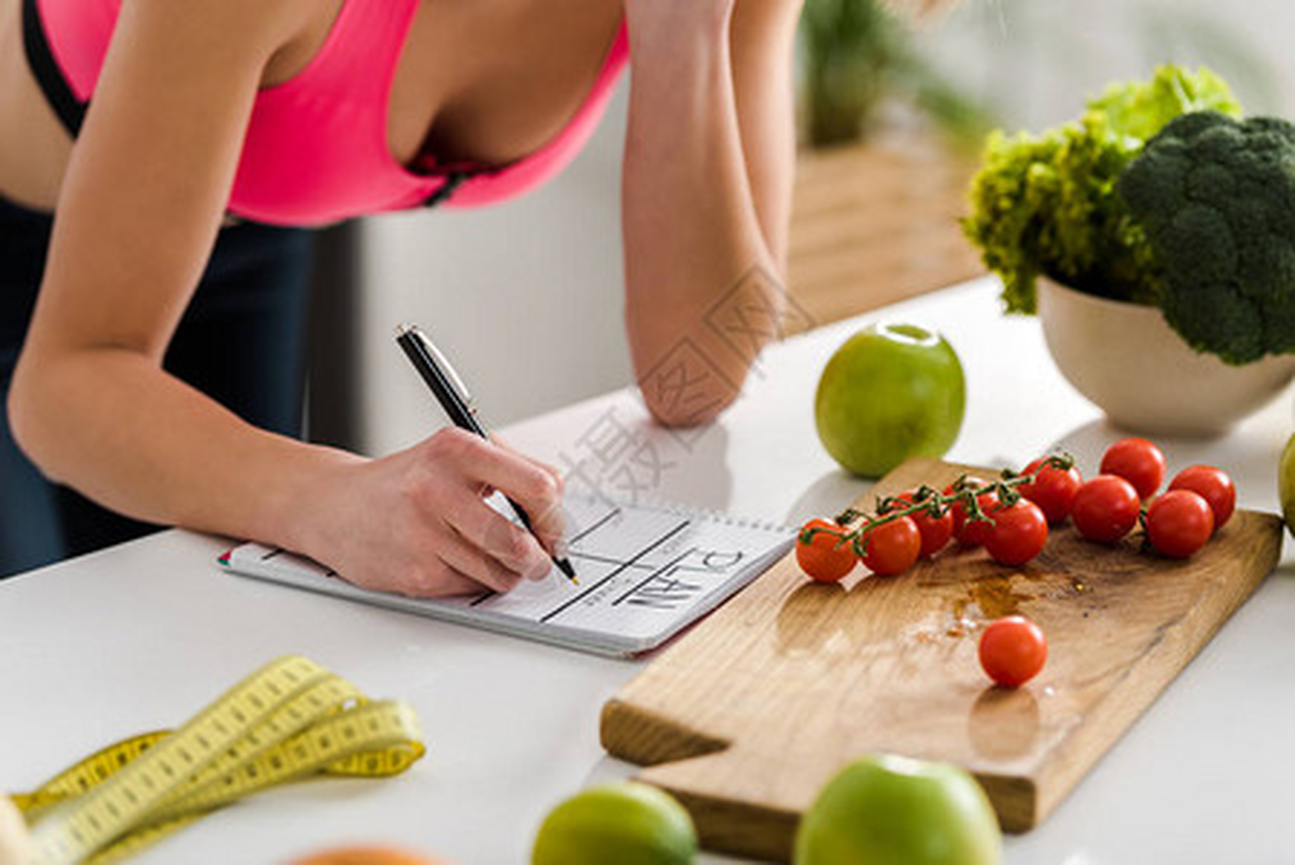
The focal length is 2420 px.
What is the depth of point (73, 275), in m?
1.01
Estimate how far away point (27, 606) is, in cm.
94.2
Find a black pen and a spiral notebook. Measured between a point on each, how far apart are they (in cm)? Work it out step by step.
Black pen: at (454, 402), depth ≈ 96.3 cm
Spiral notebook: at (610, 589), depth ≈ 94.4 cm
Difference in the image plane ≈ 9.6 cm
Depth difference = 96.3 - 94.4 = 1.9 cm
Total distance = √(difference in the image plane² + depth difference²) = √(9.6² + 1.9²) = 9.8 cm
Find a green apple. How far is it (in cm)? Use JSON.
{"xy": [889, 399], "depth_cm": 108.9}
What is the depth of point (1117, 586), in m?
0.92
